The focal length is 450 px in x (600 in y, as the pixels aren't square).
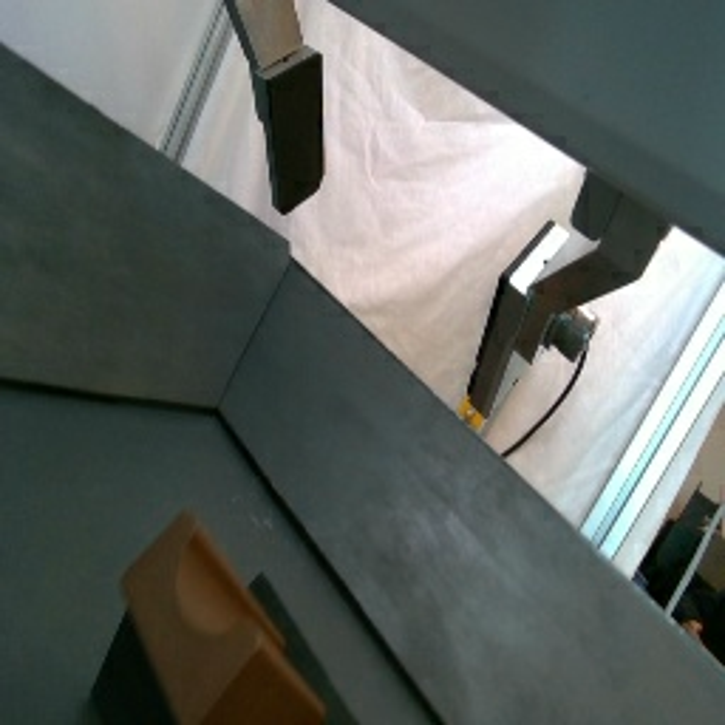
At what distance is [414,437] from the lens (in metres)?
0.495

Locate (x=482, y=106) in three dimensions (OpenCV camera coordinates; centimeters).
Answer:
(19.6, -29.6, 67.0)

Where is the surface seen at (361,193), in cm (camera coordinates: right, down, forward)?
(1.2, -21.0, 72.4)

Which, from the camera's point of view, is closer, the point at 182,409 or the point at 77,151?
the point at 77,151

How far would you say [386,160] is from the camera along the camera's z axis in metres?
0.721

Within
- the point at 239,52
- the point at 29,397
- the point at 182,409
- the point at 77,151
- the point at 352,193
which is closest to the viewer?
the point at 29,397

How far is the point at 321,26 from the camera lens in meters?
0.829

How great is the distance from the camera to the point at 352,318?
23.36 inches

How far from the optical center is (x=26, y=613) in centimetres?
22.9

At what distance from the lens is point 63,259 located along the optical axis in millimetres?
377

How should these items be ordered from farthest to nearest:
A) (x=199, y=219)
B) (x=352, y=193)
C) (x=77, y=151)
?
(x=352, y=193)
(x=199, y=219)
(x=77, y=151)

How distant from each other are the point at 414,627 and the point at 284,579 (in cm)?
11.9

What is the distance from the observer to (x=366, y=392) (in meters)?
0.526

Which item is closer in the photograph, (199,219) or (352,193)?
(199,219)

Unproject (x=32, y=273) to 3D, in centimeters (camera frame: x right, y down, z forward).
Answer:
(-26.0, -5.6, 35.5)

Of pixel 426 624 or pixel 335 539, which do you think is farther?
pixel 335 539

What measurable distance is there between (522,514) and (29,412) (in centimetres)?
44.3

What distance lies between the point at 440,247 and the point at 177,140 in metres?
0.623

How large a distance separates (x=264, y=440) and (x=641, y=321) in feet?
1.476

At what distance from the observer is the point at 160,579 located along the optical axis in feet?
0.487

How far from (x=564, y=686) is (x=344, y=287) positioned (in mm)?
477

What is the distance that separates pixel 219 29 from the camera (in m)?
0.906

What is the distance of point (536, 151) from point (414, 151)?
189 mm
